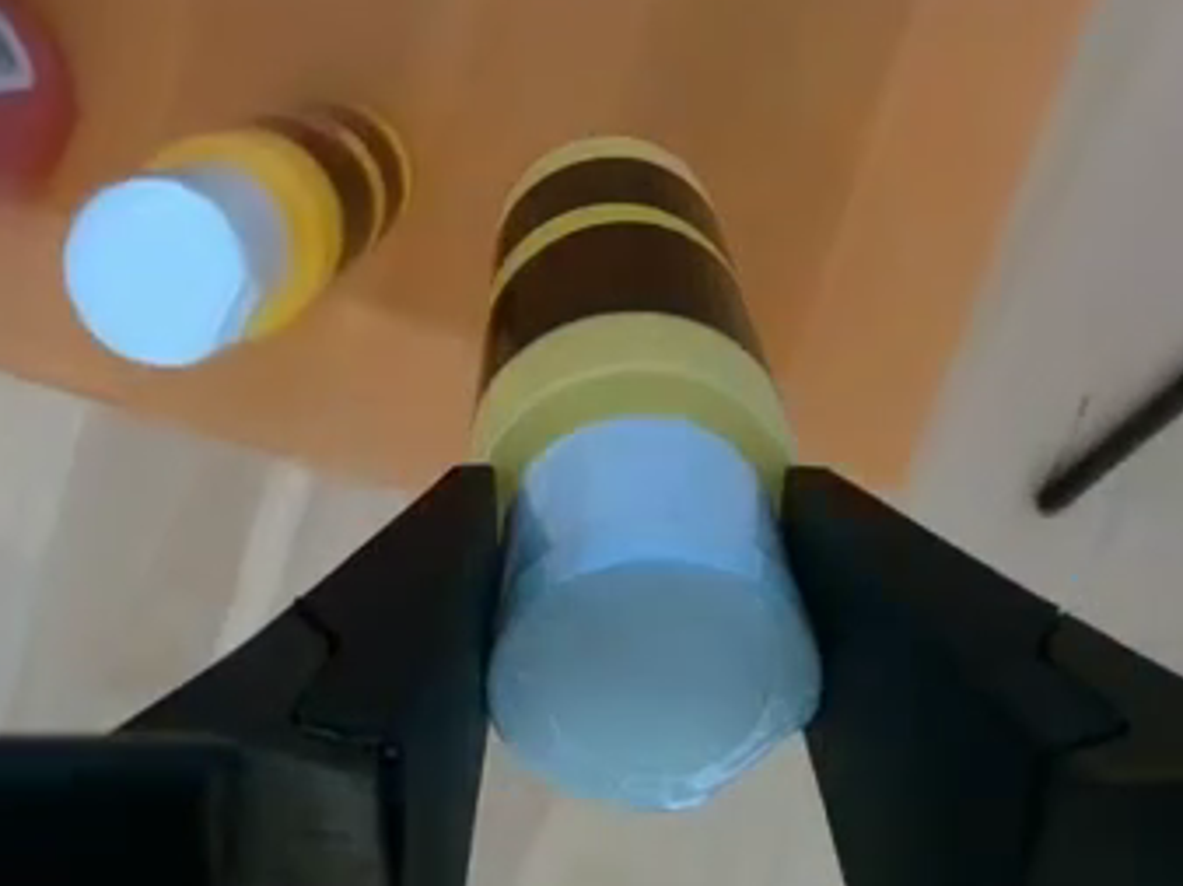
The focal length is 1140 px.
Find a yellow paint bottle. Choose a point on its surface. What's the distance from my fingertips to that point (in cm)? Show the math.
Where the fingertips would meet: pixel (633, 517), depth ~ 11.0 cm
Yellow paint bottle: pixel (211, 243), depth ~ 15.6 cm
Forward = object depth - fingertip depth = 15.6 - 11.0 = 4.6 cm
Right of the fingertips ~ -5.4 cm
Down from the fingertips ~ -3.0 cm
Distance = sqrt(forward**2 + right**2 + down**2) = sqrt(4.6**2 + (-5.4)**2 + (-3.0)**2) = 7.7 cm
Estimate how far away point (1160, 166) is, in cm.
23.7
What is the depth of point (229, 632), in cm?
28.5
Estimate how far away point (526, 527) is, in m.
0.09
